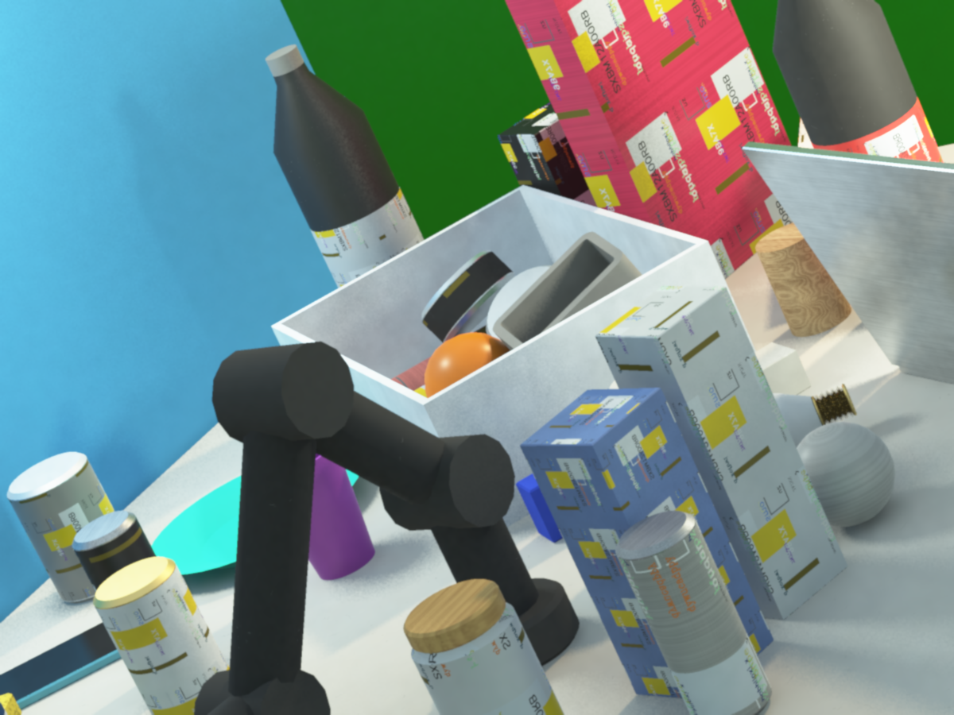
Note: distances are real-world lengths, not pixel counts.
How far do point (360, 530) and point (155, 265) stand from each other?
543mm

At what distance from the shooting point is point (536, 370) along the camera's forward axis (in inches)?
93.30

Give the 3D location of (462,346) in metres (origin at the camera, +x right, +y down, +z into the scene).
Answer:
(-0.012, -0.008, 2.452)

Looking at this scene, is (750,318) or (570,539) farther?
(750,318)

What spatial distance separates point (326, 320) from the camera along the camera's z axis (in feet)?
8.857

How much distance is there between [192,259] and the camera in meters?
2.923

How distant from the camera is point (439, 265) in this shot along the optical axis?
2729mm

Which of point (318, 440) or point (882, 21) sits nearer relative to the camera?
point (318, 440)

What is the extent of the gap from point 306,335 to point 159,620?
50.8cm

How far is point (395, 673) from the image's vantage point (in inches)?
87.57

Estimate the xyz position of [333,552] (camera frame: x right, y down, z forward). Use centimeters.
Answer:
(-11.2, 15.2, 242.2)

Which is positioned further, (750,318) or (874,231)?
(750,318)

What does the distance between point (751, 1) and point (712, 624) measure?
9.719 ft

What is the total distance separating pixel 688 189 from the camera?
8.706ft

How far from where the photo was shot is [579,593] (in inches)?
87.19

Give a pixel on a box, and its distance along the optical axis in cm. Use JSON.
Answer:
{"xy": [731, 437], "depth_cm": 200.7}

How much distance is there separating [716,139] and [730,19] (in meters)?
0.108

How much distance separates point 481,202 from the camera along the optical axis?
5.049 metres

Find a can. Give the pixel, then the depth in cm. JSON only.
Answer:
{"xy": [466, 296], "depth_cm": 260.8}
